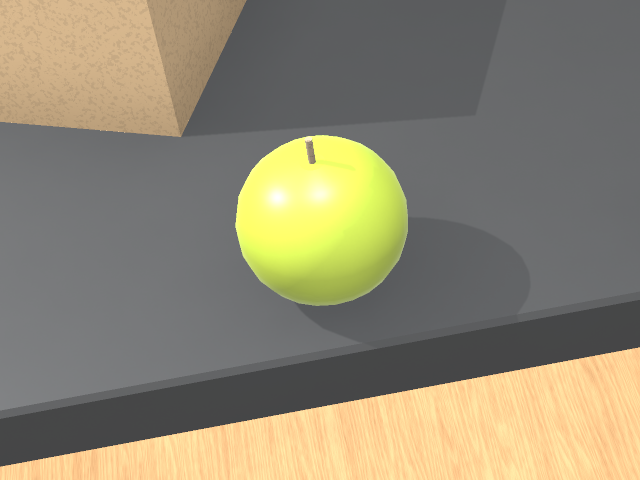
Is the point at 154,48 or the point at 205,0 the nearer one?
the point at 154,48

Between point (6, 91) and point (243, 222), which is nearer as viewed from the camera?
point (243, 222)

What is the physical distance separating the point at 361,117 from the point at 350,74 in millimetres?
29

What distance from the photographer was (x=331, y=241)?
17.94 inches

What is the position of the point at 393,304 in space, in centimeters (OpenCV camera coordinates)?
(2.6, 2.3, 49.0)

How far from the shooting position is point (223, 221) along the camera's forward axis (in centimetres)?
53.0

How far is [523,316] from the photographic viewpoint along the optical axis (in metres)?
0.480

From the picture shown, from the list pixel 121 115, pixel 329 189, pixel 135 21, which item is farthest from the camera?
pixel 121 115

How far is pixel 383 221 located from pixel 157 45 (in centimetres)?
13.1

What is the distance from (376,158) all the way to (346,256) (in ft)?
0.127

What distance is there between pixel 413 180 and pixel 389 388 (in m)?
0.086

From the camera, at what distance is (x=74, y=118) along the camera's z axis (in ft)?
1.894

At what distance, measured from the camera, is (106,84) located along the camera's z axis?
55.8 centimetres

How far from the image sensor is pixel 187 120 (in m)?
0.574

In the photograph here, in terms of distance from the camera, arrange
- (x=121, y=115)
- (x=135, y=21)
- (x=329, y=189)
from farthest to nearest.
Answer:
(x=121, y=115) → (x=135, y=21) → (x=329, y=189)

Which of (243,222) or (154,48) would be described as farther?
(154,48)

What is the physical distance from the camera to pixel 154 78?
549 mm

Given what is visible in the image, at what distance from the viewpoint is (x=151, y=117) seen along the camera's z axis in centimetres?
56.5

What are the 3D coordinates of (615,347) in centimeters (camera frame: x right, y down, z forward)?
(10.6, 3.9, 49.7)

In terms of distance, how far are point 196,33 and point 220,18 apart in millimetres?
29

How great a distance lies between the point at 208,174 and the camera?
551mm

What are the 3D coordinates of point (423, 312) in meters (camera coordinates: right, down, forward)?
(0.036, 0.025, 0.486)

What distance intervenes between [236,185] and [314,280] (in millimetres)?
94
